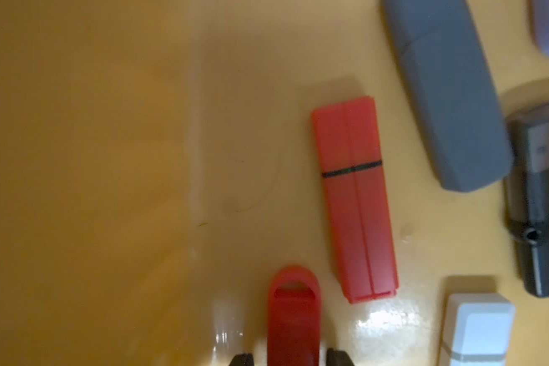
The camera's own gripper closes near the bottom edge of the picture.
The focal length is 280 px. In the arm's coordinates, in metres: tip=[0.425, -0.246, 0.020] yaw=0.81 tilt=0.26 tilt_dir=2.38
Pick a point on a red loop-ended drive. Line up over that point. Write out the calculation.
Red loop-ended drive: at (291, 342)
Where the gripper would land: (285, 363)
Error right in the picture ≈ 0.002 m
Error up in the picture ≈ 0.008 m
Picture right, in the arm's axes = (cos(yaw), sin(yaw)) = (cos(0.81), sin(0.81)) = (0.689, 0.724)
Picture up, in the arm's axes = (-sin(yaw), cos(yaw)) = (-0.724, 0.689)
Move = error right × picture right + error up × picture up = 0.002 × (0.689, 0.724) + 0.008 × (-0.724, 0.689) = (-0.004, 0.007) m
Target = tip + move = (0.425, -0.246) + (-0.004, 0.007) = (0.421, -0.239) m
Distance to move = √((-0.004)² + 0.007²) = 0.008 m
Lined up already (within 0.02 m)? 0.008 < 0.02, so yes
